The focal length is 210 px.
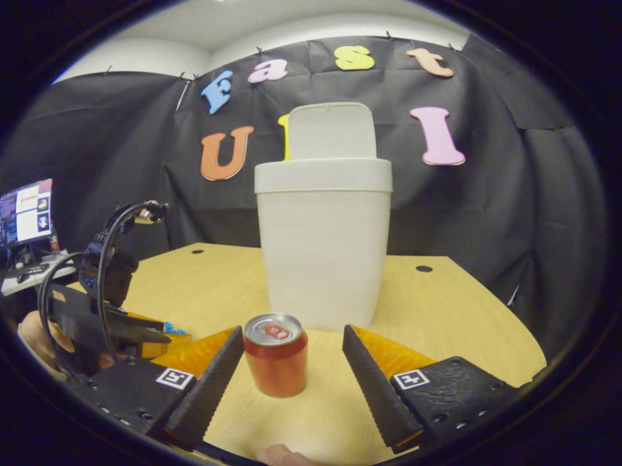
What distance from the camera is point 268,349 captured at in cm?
14.7

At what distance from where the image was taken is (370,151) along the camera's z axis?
1.281ft

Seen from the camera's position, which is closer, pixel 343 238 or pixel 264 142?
pixel 343 238

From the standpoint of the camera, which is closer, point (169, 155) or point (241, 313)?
point (241, 313)

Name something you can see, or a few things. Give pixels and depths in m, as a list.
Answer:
- pop can (275,355): 0.147 m

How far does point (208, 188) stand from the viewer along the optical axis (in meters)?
0.90

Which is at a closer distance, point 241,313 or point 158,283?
point 241,313

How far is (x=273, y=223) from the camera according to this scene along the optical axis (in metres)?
0.28

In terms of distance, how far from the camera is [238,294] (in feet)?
1.45

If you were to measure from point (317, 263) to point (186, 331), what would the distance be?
0.896ft

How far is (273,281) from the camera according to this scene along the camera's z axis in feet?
1.02

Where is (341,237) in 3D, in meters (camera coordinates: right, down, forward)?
(0.040, 0.007, 0.265)

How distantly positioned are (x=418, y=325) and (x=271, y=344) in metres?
0.29

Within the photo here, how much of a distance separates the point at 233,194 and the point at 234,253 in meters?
0.31

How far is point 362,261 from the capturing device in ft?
0.88

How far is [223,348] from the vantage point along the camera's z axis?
0.317 feet

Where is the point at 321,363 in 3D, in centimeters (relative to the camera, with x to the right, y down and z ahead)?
(1.8, 20.8, 23.6)

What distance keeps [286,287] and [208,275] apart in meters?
0.36
